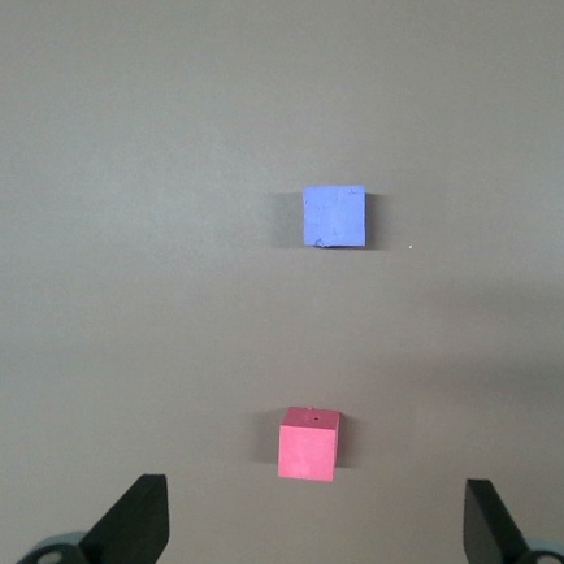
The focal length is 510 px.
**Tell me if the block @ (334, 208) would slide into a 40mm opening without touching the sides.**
No

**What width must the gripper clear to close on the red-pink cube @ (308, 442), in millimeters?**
60mm

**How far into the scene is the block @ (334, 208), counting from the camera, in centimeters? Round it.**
50cm

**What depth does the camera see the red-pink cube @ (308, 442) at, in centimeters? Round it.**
54cm

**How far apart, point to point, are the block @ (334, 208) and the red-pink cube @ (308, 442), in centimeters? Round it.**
25cm

